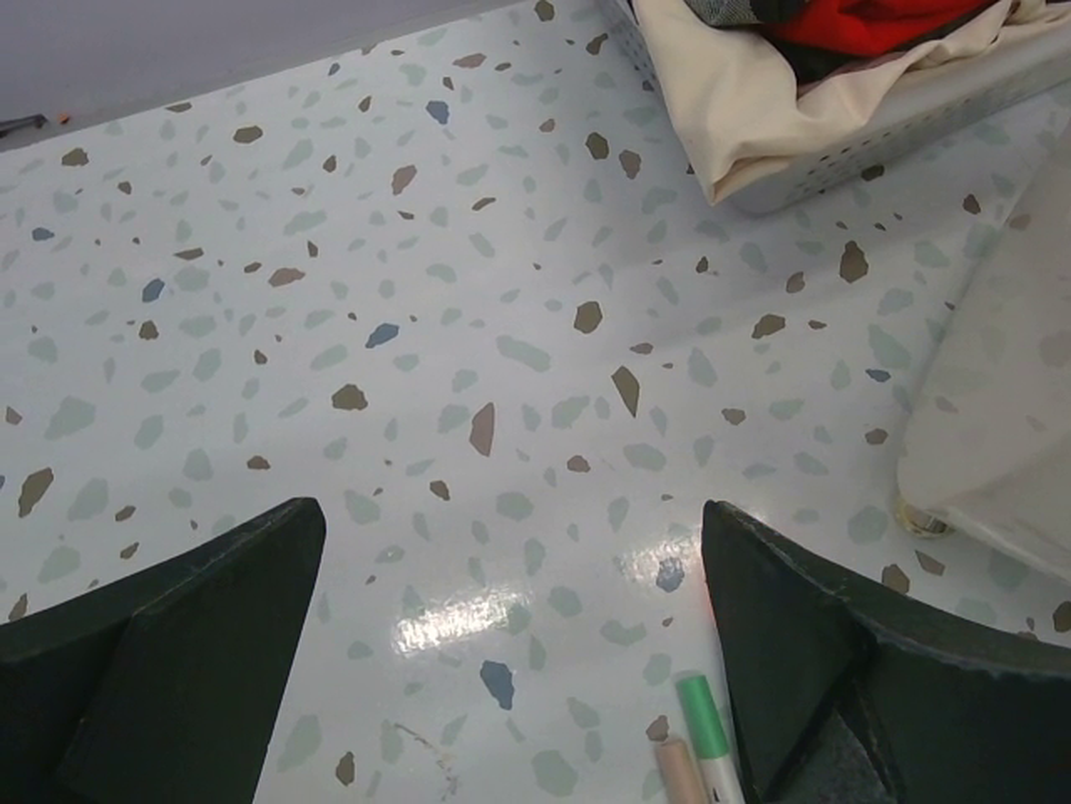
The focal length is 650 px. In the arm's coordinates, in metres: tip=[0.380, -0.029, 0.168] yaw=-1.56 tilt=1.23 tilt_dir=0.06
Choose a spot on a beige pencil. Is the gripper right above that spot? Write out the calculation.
Beige pencil: pixel (675, 757)
Where the gripper would land: (568, 593)
Offset right in the picture ≈ 0.043 m
Offset up in the picture ≈ -0.065 m
Picture right, in the arm's axes = (cos(yaw), sin(yaw)) = (cos(-1.56), sin(-1.56)) = (0.011, -1.000)
Picture up, in the arm's axes = (-sin(yaw), cos(yaw)) = (1.000, 0.011)
Move = offset right × picture right + offset up × picture up = 0.043 × (0.011, -1.000) + (-0.065) × (1.000, 0.011) = (-0.065, -0.044) m
Goal = tip + move = (0.380, -0.029) + (-0.065, -0.044) = (0.315, -0.073) m
Distance to move = √((-0.065)² + (-0.044)²) = 0.078 m
Lined up (within 0.02 m)? 0.078 ≥ 0.02, so no
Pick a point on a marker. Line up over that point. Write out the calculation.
Marker: pixel (700, 712)
Where the gripper would land: (568, 593)
Offset right in the picture ≈ 0.054 m
Offset up in the picture ≈ -0.049 m
Picture right, in the arm's axes = (cos(yaw), sin(yaw)) = (cos(-1.56), sin(-1.56)) = (0.011, -1.000)
Picture up, in the arm's axes = (-sin(yaw), cos(yaw)) = (1.000, 0.011)
Move = offset right × picture right + offset up × picture up = 0.054 × (0.011, -1.000) + (-0.049) × (1.000, 0.011) = (-0.048, -0.055) m
Goal = tip + move = (0.380, -0.029) + (-0.048, -0.055) = (0.332, -0.084) m
Distance to move = √((-0.048)² + (-0.055)²) = 0.073 m
Lined up already (within 0.02 m)? 0.073 ≥ 0.02, so no
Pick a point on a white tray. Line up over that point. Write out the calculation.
White tray: pixel (916, 116)
Where the gripper would land: (568, 593)
Offset right in the picture ≈ 0.146 m
Offset up in the picture ≈ 0.164 m
Picture right, in the arm's axes = (cos(yaw), sin(yaw)) = (cos(-1.56), sin(-1.56)) = (0.011, -1.000)
Picture up, in the arm's axes = (-sin(yaw), cos(yaw)) = (1.000, 0.011)
Move = offset right × picture right + offset up × picture up = 0.146 × (0.011, -1.000) + 0.164 × (1.000, 0.011) = (0.166, -0.144) m
Goal = tip + move = (0.380, -0.029) + (0.166, -0.144) = (0.546, -0.173) m
Distance to move = √(0.166² + (-0.144)²) = 0.220 m
Lined up already (within 0.02 m)? 0.220 ≥ 0.02, so no
